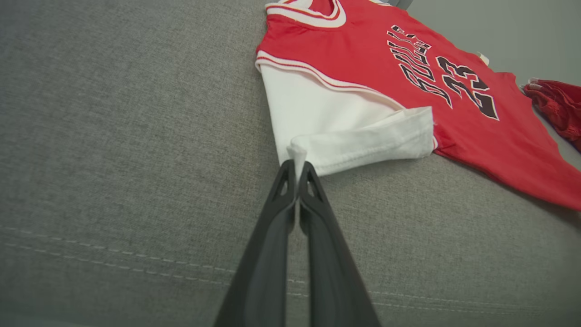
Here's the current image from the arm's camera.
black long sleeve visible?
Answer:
No
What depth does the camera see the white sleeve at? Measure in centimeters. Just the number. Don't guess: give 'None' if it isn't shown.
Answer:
16.5
